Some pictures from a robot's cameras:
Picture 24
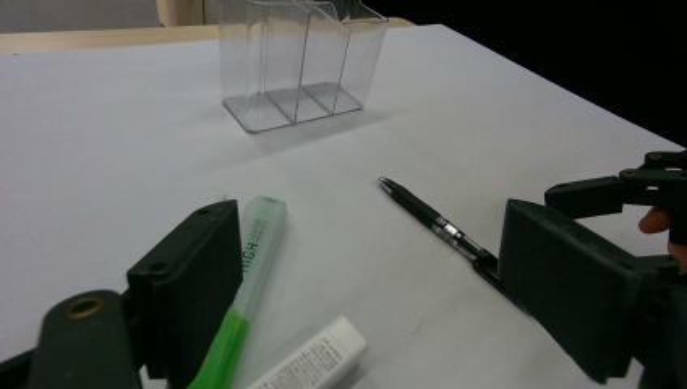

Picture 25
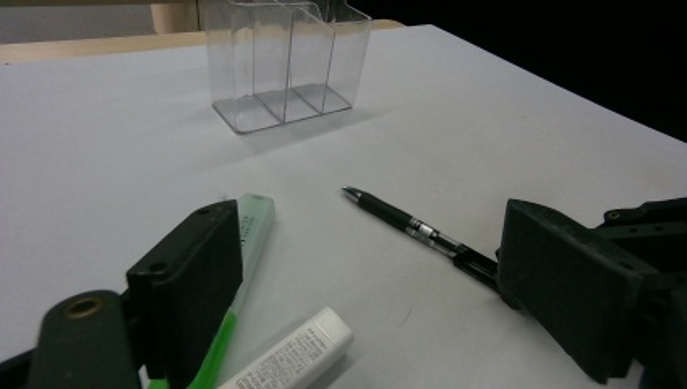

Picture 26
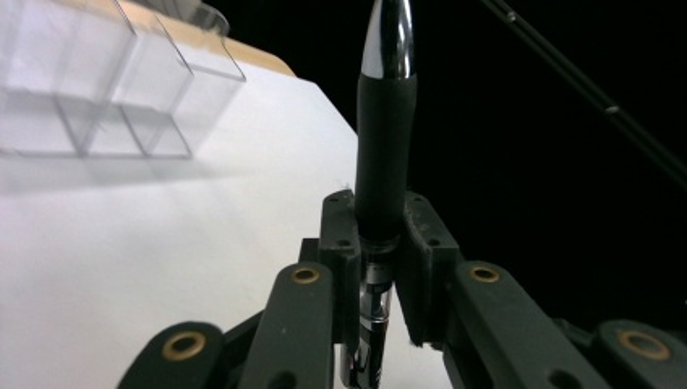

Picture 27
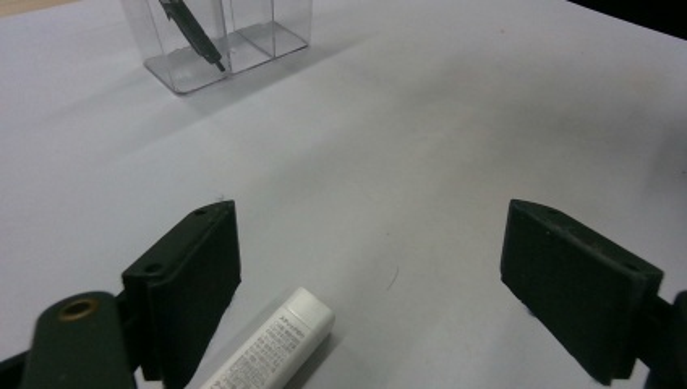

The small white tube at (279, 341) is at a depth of 132mm.
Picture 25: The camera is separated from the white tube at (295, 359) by 147mm.
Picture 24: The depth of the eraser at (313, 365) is 146mm.
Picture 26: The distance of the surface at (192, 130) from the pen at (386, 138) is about 227mm.
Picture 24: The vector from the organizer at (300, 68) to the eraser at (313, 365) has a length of 212mm.
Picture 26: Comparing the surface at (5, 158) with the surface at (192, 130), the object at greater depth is the surface at (192, 130).
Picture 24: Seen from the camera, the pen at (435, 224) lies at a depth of 244mm.
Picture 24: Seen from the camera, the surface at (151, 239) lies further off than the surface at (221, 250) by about 117mm.
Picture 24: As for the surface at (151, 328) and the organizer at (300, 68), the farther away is the organizer at (300, 68).
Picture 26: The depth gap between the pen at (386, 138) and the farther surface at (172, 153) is 195mm.
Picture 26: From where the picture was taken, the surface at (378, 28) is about 73mm away.
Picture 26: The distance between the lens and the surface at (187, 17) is 250mm.
